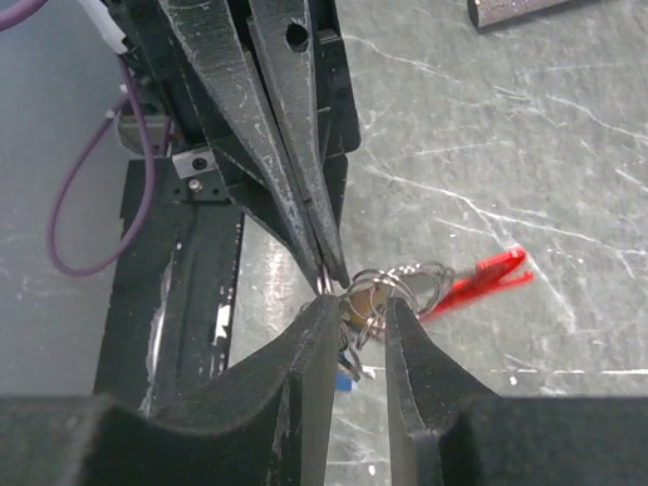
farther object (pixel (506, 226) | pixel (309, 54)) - pixel (506, 226)
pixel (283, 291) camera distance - 52.1 centimetres
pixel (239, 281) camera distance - 53.2 centimetres
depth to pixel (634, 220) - 48.7 centimetres
